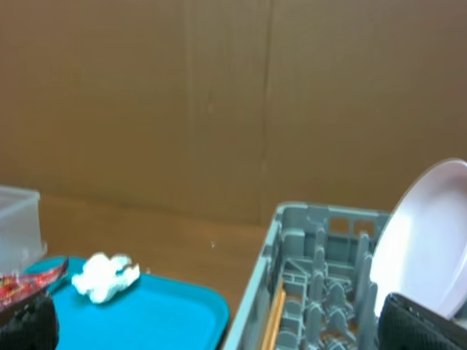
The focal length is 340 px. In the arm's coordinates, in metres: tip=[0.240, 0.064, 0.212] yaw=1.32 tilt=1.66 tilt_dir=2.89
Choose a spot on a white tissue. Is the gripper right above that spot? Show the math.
White tissue: pixel (99, 283)
Going straight down, the gripper lands: below the image
Gap right in the image ~ -0.147 m
Gap up in the image ~ 0.282 m
Image right, in the arm's axes = (cos(yaw), sin(yaw)) = (cos(1.32), sin(1.32)) = (0.248, 0.969)
Image up, in the arm's axes = (-sin(yaw), cos(yaw)) = (-0.969, 0.248)
Move = gap right * image right + gap up * image up = -0.147 * (0.248, 0.969) + 0.282 * (-0.969, 0.248) = (-0.310, -0.073) m
Target = tip + move = (0.240, 0.064) + (-0.310, -0.073) = (-0.070, -0.009) m
Length of the move = sqrt((-0.310)**2 + (-0.073)**2) = 0.318 m
Lined up (within 0.02 m)? 0.318 >= 0.02, so no
